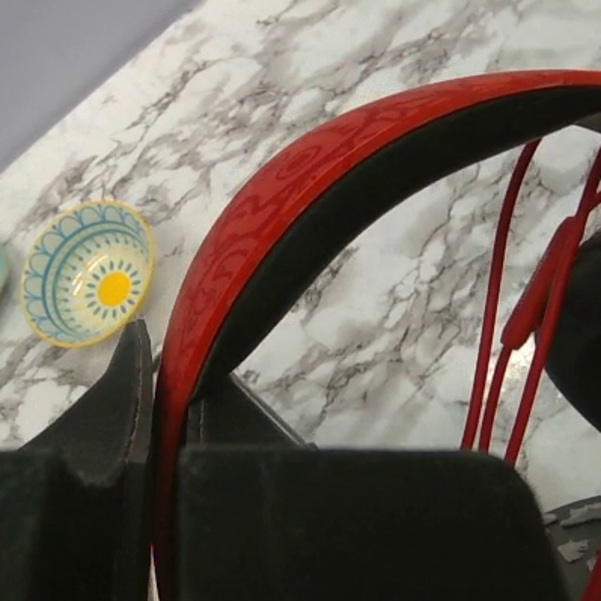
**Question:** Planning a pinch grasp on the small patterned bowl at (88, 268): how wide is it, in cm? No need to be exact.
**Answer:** Close to 10 cm.

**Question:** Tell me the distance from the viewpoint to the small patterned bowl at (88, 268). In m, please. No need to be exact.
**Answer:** Roughly 0.52 m from the viewpoint.

